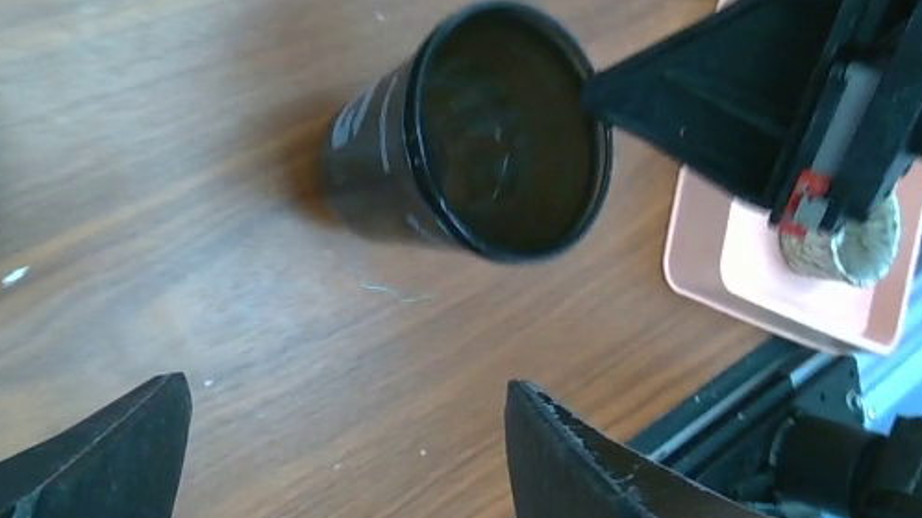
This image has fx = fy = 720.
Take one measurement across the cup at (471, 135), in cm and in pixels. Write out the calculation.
Actual size ≈ 8.2 cm
Opposite edges: (451, 246), (497, 0)
Size in the image = √((497 - 451)² + (246 - 0)²) = 250 px
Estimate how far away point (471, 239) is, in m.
0.233
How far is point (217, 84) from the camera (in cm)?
30.1
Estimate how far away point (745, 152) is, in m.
0.223
